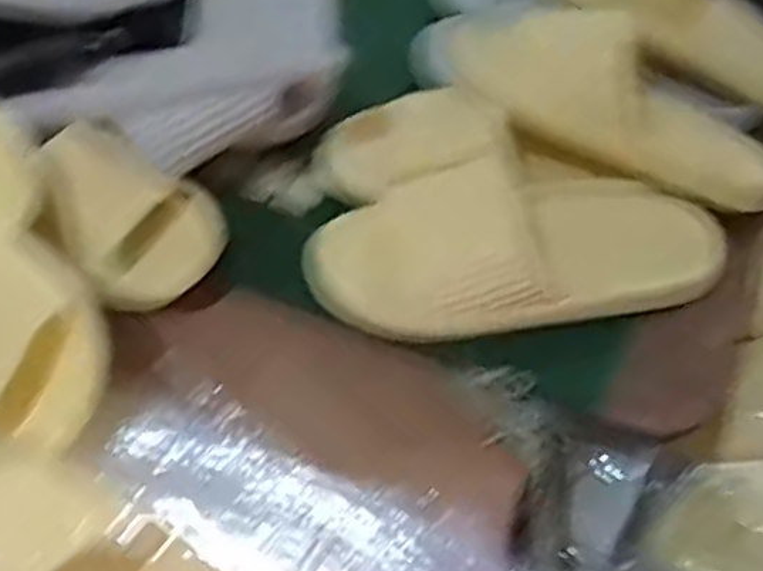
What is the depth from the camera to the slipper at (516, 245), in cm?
62.0
